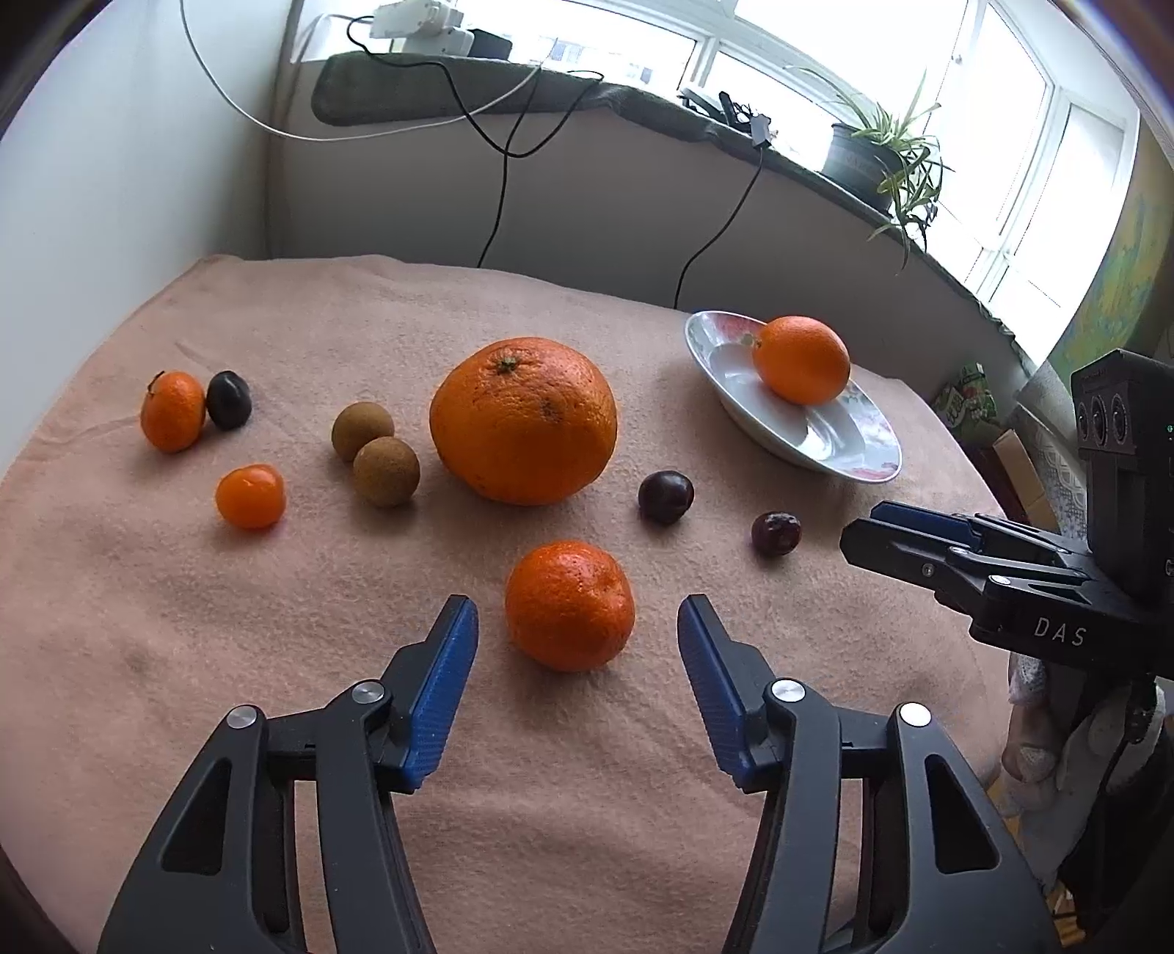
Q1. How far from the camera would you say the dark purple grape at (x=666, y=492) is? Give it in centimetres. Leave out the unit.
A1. 18.7

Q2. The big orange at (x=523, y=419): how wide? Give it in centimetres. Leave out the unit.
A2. 6.7

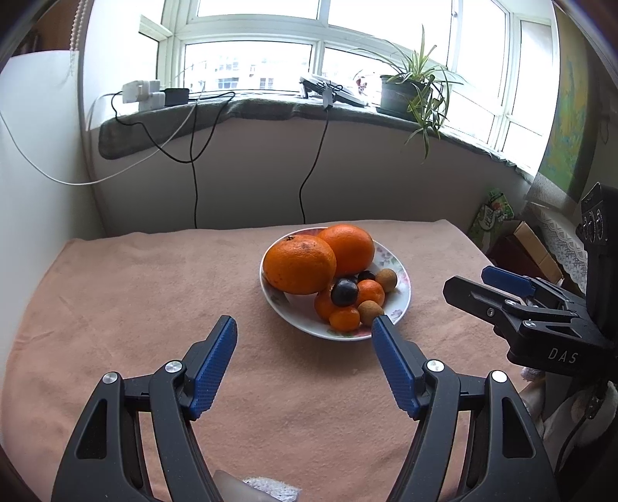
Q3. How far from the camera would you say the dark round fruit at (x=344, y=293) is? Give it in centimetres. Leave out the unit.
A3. 21.2

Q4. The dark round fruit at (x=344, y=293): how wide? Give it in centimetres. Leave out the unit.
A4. 2.5

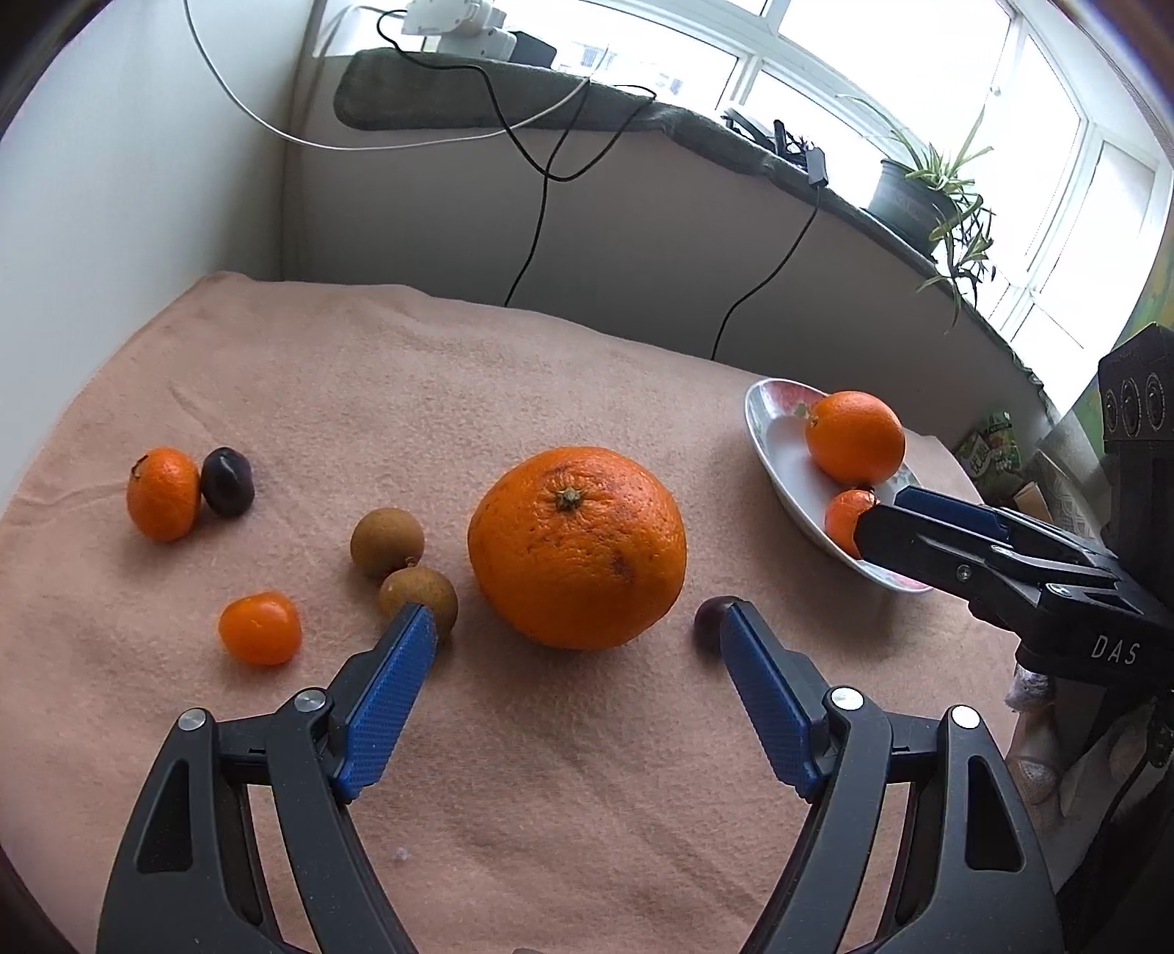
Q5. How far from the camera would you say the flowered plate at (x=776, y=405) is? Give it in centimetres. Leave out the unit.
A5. 28.2

